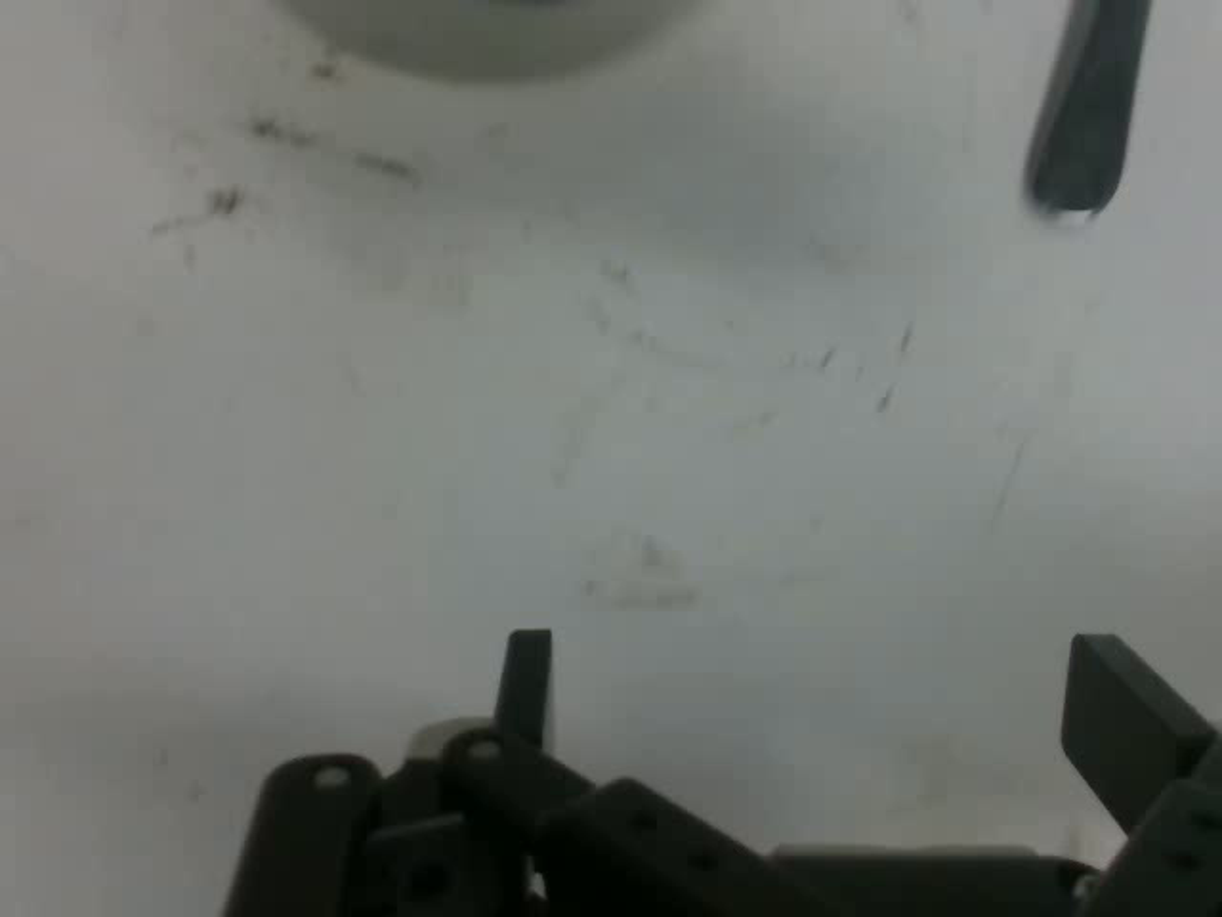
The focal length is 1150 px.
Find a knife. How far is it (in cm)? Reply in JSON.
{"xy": [1087, 115], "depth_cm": 28.4}
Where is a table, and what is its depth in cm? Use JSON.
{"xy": [631, 383], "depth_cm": 30.4}
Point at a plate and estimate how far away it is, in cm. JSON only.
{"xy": [480, 35], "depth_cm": 29.2}
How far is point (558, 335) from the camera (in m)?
0.303
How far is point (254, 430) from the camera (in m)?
0.312
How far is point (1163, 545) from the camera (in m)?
0.303
